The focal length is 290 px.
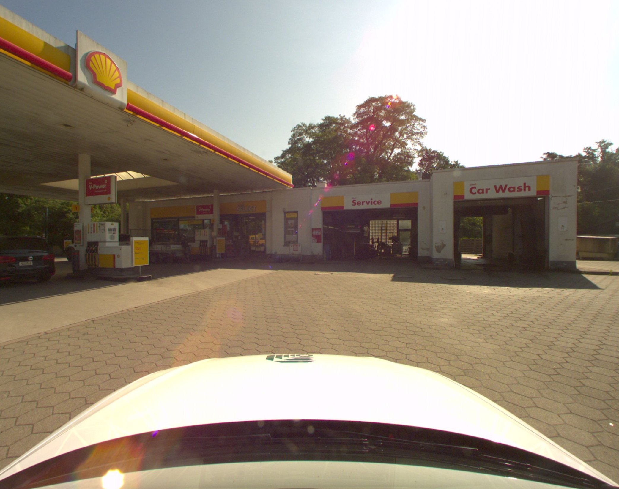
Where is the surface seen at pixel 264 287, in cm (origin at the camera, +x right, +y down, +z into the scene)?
(-128, 117, 783)

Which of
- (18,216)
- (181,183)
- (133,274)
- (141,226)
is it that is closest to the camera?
(133,274)

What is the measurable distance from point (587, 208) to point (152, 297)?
8383 centimetres

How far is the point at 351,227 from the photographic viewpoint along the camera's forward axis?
1983 centimetres

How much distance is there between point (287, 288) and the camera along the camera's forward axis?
7696 mm

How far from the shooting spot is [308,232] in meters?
17.9

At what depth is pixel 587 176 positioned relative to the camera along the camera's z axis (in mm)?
71039

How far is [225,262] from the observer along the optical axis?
15.4 metres

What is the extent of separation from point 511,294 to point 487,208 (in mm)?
10356

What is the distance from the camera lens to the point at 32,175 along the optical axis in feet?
46.5

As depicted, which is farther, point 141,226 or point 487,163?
point 141,226

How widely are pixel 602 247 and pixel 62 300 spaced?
99.1ft

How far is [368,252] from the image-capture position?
24.7 meters

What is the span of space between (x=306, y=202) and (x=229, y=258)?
19.7 feet

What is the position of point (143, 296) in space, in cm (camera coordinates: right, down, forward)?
(-410, 125, 674)

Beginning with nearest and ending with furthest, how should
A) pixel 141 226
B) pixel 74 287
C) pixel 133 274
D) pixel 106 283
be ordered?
pixel 74 287 → pixel 106 283 → pixel 133 274 → pixel 141 226

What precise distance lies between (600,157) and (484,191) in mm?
96658

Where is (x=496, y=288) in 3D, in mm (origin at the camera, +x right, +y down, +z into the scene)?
(4687, 1100, 7739)

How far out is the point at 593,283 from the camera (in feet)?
27.4

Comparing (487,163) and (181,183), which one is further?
(181,183)

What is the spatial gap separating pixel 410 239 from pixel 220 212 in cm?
1564

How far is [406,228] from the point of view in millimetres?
25085
